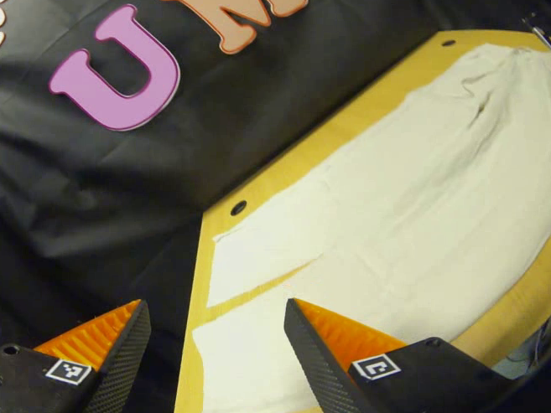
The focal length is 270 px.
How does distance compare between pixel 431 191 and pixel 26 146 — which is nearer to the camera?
pixel 431 191

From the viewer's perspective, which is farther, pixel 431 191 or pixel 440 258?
pixel 431 191

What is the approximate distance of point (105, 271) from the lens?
764 millimetres

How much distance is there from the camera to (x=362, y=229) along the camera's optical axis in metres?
0.388

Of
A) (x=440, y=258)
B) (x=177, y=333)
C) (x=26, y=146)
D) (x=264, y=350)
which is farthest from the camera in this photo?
(x=177, y=333)

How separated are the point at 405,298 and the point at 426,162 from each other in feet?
0.844

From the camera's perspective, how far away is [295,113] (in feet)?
2.503

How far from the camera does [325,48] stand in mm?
680

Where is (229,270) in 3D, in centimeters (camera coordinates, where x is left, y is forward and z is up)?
(9.0, 53.0, -14.9)

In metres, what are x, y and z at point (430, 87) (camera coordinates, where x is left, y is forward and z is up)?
(-0.414, 0.532, 0.318)

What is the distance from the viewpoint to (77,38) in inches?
17.12

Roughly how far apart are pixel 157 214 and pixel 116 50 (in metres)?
0.571

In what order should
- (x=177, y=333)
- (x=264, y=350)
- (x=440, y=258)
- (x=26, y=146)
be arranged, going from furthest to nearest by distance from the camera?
(x=177, y=333) → (x=26, y=146) → (x=264, y=350) → (x=440, y=258)

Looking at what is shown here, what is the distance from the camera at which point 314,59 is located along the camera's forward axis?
0.691m

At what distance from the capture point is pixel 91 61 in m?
0.486

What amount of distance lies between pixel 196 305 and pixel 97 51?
0.763 m

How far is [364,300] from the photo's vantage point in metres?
0.291

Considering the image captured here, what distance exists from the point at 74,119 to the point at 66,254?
51.6cm

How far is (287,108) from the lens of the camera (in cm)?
74.7

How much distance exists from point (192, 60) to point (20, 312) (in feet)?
3.210

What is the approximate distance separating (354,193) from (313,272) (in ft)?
0.589

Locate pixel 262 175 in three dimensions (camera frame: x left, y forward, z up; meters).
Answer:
(0.039, 0.797, 0.105)

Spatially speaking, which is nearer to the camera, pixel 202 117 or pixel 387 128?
pixel 387 128
